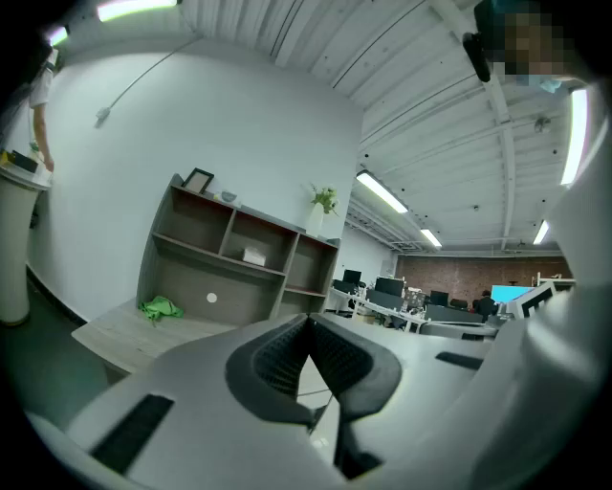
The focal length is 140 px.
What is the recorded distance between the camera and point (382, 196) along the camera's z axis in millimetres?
2093

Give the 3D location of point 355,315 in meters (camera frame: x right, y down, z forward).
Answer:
(1.031, 1.491, 2.812)

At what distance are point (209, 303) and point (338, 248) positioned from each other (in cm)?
74.0

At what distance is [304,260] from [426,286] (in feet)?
17.42

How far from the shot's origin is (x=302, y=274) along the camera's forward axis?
83.6 centimetres

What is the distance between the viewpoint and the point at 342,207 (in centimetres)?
98.0

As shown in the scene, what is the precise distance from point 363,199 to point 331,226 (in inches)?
100.33

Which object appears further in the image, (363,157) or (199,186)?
(363,157)

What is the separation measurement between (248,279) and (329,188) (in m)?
0.66

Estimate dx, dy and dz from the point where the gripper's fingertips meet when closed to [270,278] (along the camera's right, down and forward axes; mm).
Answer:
(-201, 120, 632)

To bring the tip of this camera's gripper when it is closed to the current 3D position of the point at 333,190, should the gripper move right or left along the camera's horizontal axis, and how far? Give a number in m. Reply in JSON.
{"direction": "right", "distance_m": 0.139}

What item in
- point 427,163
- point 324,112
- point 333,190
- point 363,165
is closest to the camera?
point 333,190

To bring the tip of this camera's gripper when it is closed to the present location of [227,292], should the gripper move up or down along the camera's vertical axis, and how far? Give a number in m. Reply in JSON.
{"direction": "down", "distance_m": 0.182}

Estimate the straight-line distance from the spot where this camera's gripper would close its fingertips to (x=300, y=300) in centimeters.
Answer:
76.5

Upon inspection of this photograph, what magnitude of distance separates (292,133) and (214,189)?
24.53 inches

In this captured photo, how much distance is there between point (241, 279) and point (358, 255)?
12.734 feet

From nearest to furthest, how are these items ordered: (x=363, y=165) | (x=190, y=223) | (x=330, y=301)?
(x=190, y=223) < (x=363, y=165) < (x=330, y=301)

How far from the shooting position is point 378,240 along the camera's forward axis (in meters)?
4.50

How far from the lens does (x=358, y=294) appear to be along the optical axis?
10.032 feet

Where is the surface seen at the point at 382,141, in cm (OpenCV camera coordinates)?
(99.9, -136.7, 152.4)

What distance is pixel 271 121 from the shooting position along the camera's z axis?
758mm

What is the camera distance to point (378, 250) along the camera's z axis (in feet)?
14.72

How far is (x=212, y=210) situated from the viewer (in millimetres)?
629

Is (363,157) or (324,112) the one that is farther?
(363,157)

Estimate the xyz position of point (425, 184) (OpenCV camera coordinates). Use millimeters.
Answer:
(1986, -1027, 1921)

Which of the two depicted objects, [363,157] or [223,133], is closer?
[223,133]

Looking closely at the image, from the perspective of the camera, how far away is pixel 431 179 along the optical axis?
1.75 m
